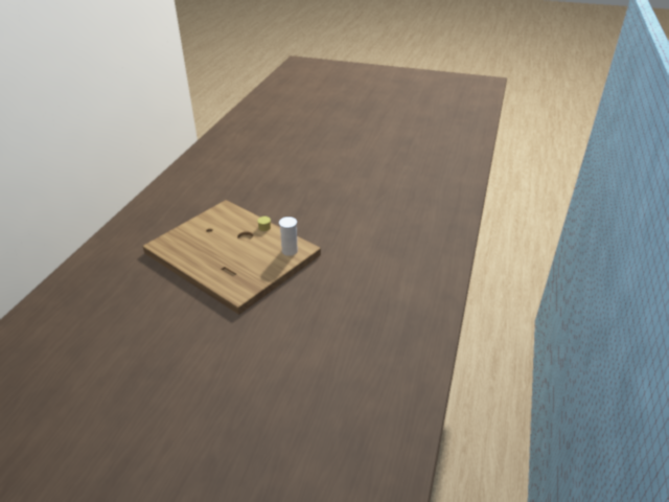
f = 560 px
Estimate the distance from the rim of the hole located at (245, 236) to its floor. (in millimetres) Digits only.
6
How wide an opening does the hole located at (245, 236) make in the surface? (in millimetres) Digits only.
22
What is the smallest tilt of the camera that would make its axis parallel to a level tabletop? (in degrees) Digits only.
38
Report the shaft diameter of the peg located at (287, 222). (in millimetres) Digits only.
21
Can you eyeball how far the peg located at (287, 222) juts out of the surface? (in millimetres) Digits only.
46
